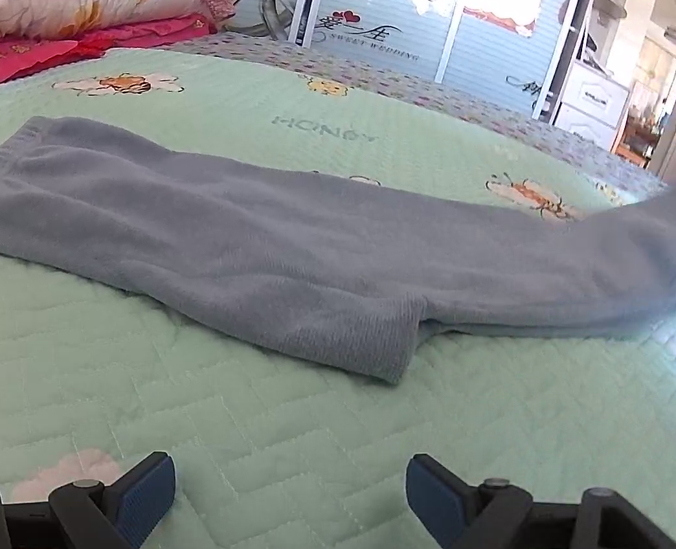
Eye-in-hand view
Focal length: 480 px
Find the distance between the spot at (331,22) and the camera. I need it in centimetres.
about 209.5 centimetres
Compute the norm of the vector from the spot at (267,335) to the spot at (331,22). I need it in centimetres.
about 226.9 centimetres
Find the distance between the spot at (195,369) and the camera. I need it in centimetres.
about 17.7 centimetres
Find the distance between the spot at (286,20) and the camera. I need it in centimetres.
about 209.9 centimetres
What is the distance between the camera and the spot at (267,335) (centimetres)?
about 19.4 centimetres
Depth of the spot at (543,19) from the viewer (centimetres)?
about 198.0 centimetres
